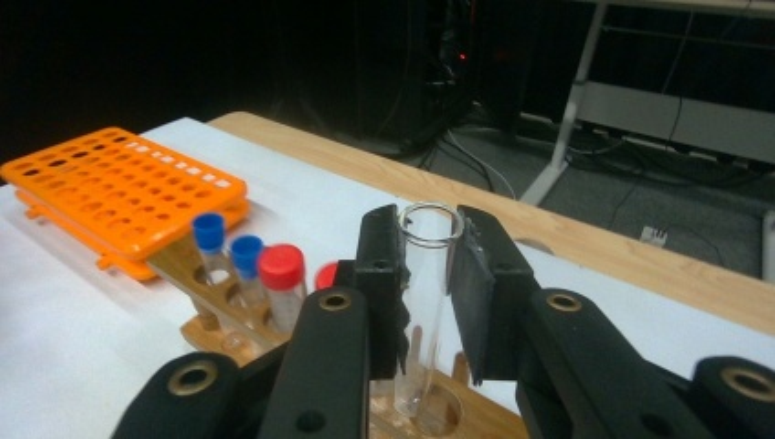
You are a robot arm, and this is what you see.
What would you say the width of the red cap near (280, 260) is? A rough figure will do. Tell me briefly.
2 cm wide.
What's farther from the viewpoint: the red cap near (280, 260) or the orange rack? Tell me briefly.
the orange rack
how long is the thing, the blue cap near (209, 224)
A rough figure will do. Answer in a sentence.
It's about 2 cm long.
